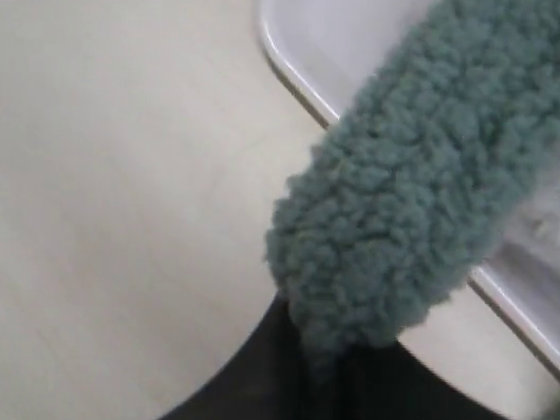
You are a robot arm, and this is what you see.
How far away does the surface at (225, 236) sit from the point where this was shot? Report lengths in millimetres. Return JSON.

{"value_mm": 199}

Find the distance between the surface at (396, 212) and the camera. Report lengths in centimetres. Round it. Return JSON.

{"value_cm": 10}

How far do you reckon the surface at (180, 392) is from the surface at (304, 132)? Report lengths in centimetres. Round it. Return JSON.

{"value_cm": 11}

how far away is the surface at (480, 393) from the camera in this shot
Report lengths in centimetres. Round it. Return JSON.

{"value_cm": 19}

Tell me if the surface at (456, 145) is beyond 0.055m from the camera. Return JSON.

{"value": true}

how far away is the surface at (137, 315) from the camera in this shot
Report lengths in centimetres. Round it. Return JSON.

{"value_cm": 20}

